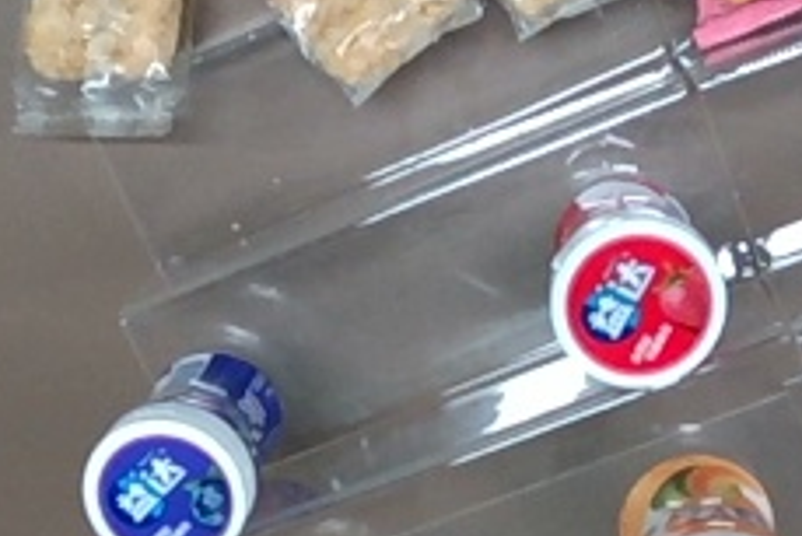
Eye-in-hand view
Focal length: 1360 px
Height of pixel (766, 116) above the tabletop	0.0 inches.
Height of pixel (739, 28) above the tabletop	2.2 inches.
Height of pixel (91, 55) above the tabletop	1.7 inches.
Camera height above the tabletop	22.9 inches.
